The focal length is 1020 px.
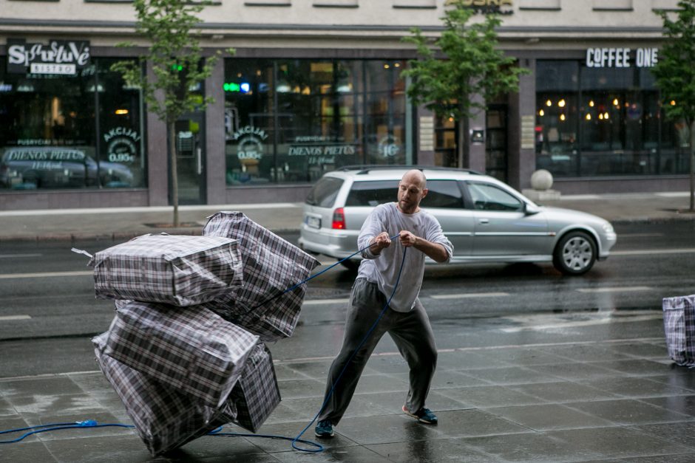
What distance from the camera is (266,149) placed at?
29656mm

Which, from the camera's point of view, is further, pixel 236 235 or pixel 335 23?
pixel 335 23

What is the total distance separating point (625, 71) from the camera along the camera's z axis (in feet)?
107

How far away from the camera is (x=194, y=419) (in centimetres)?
599

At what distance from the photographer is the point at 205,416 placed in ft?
19.7

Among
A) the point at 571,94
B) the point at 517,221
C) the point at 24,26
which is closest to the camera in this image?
the point at 517,221

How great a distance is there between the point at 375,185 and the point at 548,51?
1857 cm

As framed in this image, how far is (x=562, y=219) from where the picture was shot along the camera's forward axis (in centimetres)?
1588

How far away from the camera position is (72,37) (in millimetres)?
27547

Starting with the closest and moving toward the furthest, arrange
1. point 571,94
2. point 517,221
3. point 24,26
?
point 517,221 → point 24,26 → point 571,94

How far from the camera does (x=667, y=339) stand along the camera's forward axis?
931 cm

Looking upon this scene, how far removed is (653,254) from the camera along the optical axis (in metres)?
18.3

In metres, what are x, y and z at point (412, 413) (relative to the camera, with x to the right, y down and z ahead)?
(0.45, 1.24, 6.97)

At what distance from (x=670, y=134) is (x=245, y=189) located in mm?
14221

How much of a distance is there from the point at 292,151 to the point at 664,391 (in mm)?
22562

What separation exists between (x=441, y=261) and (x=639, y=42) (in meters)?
28.0

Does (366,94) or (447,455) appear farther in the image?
(366,94)

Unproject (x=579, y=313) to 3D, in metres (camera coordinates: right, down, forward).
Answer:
(2.82, 1.00, 12.48)

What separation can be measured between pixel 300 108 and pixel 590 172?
9760 millimetres

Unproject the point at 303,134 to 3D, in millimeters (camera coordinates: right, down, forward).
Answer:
(-1285, -2851, 29922)

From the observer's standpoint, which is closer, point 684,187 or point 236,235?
point 236,235

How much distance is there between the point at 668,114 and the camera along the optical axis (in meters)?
27.0

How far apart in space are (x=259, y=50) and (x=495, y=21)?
703 centimetres
